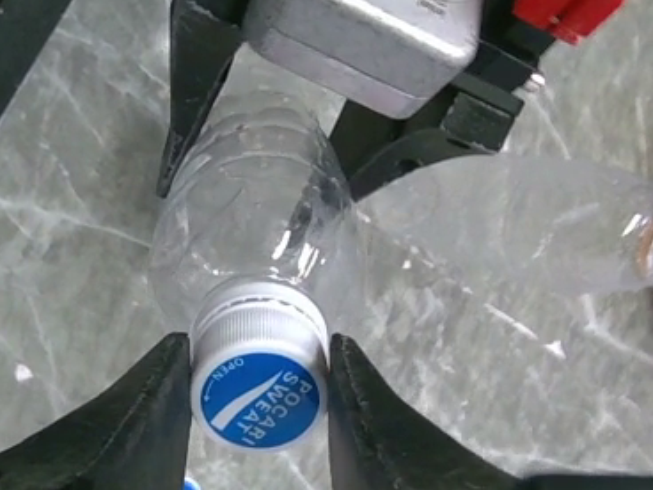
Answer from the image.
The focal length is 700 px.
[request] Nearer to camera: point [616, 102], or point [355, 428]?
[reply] Of point [616, 102] and point [355, 428], the camera is closer to point [355, 428].
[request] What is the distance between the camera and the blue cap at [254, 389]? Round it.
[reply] The distance from the camera to the blue cap at [254, 389] is 5 inches.
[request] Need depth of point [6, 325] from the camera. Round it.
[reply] In this image, the depth of point [6, 325] is roughly 14 inches.
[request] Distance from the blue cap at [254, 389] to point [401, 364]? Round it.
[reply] Going straight from point [401, 364] to the blue cap at [254, 389] covers 14 inches.
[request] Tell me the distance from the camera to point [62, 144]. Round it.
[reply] Judging by eye, point [62, 144] is 14 inches from the camera.
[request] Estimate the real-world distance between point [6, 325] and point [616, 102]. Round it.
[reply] The segment joining point [6, 325] and point [616, 102] has a length of 17 inches.
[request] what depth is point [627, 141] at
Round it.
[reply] The z-distance from the camera to point [627, 141] is 21 inches.
